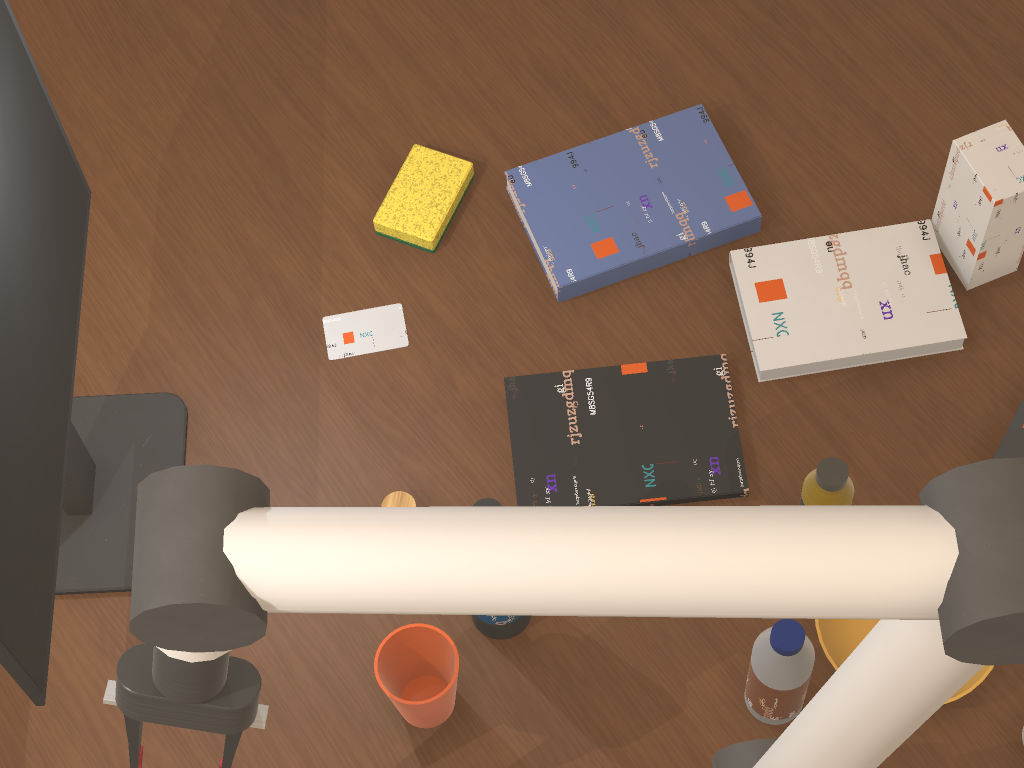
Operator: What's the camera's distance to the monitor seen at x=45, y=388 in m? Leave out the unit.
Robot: 1.72
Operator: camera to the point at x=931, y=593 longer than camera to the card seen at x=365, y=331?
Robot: No.
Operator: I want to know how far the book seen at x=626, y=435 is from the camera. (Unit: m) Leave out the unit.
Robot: 1.92
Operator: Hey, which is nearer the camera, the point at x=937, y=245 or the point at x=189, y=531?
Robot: point at x=189, y=531
